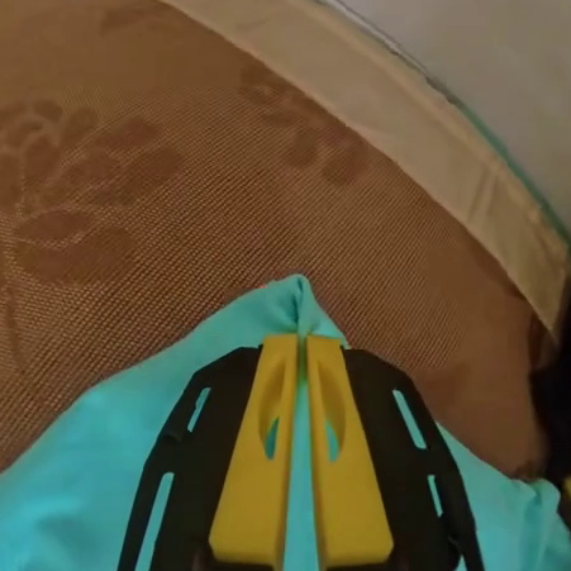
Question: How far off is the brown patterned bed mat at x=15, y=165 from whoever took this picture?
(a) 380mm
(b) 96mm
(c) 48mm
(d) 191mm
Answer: (d) 191mm

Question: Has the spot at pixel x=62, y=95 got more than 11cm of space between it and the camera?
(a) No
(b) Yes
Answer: (b) Yes

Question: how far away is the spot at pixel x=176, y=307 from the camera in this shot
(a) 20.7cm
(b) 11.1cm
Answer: (a) 20.7cm

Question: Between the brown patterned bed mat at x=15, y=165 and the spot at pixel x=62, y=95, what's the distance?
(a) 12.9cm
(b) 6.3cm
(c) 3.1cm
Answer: (b) 6.3cm

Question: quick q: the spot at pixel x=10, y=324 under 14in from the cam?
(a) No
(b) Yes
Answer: (b) Yes

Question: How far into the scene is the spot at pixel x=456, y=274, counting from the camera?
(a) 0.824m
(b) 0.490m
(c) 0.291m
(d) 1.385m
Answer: (c) 0.291m

